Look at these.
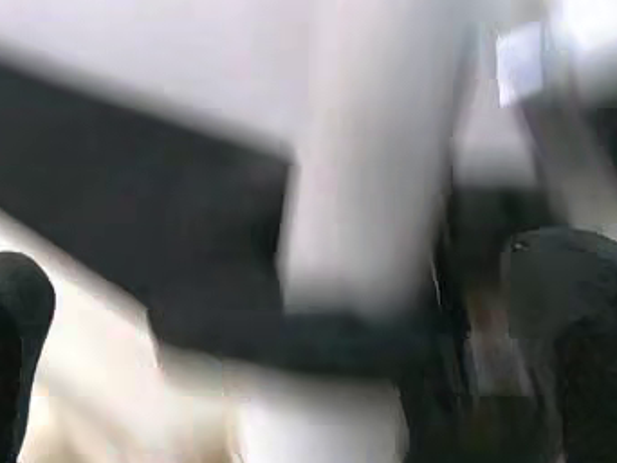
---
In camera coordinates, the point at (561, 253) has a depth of 9.3cm.
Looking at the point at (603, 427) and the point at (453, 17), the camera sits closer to the point at (603, 427).
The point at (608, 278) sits 8.2cm from the camera.
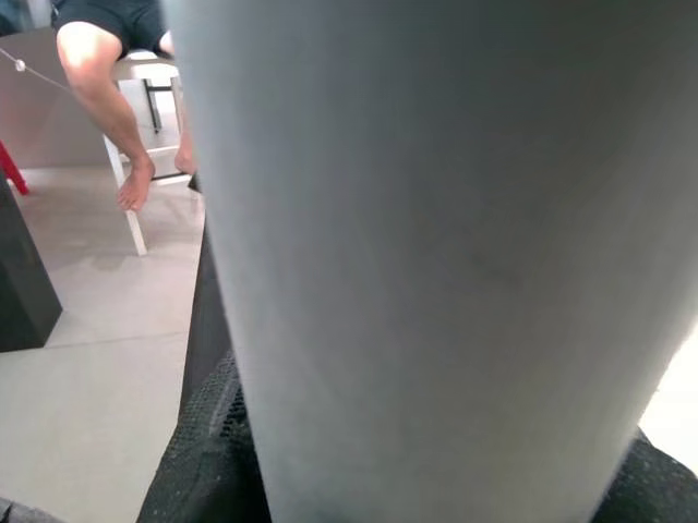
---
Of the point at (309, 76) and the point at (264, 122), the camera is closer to the point at (309, 76).
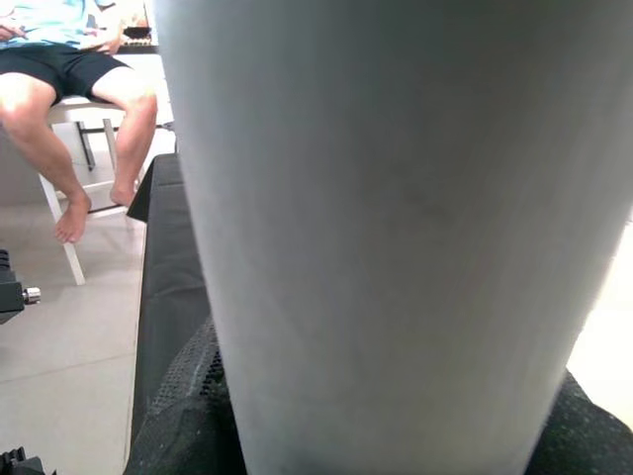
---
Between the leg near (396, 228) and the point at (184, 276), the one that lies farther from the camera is the point at (184, 276).
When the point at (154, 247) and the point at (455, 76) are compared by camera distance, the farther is the point at (154, 247).
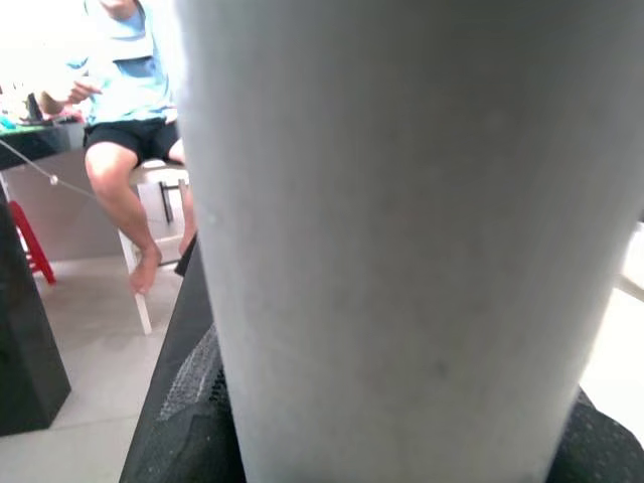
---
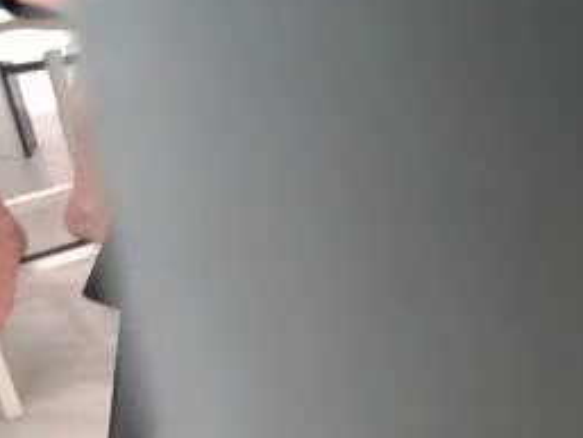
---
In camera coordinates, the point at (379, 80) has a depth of 5.1cm.
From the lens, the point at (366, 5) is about 5.1cm away.
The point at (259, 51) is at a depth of 5.4cm.
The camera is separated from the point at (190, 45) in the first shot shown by 54.7cm.
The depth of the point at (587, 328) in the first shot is 8.2cm.
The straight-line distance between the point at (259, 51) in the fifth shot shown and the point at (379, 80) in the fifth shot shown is 0.7cm.
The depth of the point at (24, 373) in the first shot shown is 9.0cm.
